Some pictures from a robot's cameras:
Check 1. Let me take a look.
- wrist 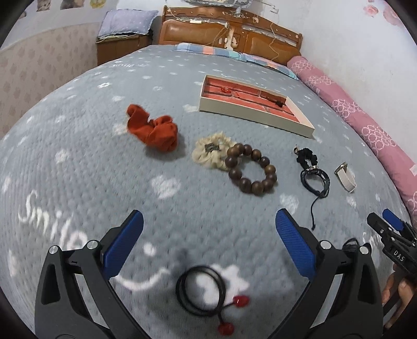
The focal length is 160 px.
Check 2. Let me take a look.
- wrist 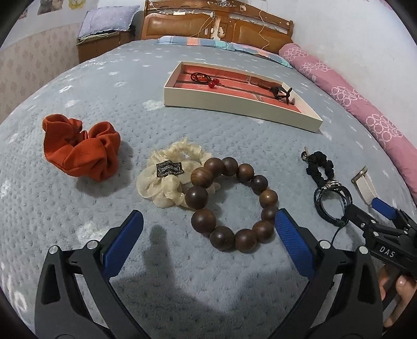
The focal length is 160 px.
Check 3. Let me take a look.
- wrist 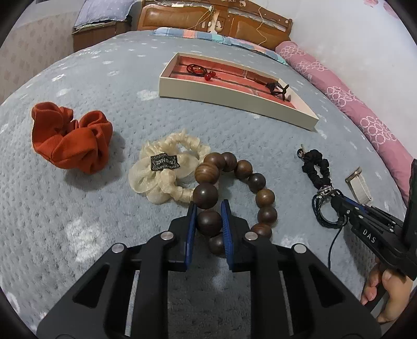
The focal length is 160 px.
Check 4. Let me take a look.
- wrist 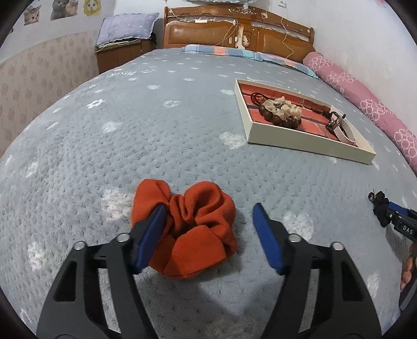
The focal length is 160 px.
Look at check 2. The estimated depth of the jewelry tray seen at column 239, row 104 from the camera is 26.0 cm.
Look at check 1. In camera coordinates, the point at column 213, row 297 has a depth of 11.8 cm.
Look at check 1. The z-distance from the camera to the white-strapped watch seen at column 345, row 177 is 27.4 cm.
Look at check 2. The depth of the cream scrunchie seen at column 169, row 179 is 13.9 cm.
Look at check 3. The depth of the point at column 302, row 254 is 5.7 cm.
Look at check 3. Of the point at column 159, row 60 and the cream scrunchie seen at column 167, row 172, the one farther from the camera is the point at column 159, row 60.
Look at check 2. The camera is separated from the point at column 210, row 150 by 20.0 cm.
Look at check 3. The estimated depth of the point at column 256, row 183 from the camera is 15.3 cm.
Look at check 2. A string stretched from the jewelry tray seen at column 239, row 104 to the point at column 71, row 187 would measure 27.4 cm.
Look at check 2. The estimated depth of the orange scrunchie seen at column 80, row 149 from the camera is 11.3 cm.
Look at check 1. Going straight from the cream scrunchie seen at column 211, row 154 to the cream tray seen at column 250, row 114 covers 19.2 cm.
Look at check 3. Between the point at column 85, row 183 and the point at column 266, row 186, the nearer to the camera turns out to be the point at column 85, row 183.
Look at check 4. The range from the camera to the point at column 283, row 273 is 5.6 cm.
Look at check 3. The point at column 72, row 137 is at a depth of 9.9 cm.
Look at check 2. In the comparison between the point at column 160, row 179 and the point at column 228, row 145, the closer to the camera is the point at column 160, row 179.
